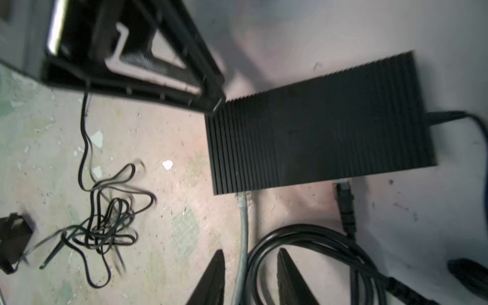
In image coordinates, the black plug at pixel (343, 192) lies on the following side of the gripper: right.
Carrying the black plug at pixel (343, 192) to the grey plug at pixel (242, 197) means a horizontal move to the left in the frame.
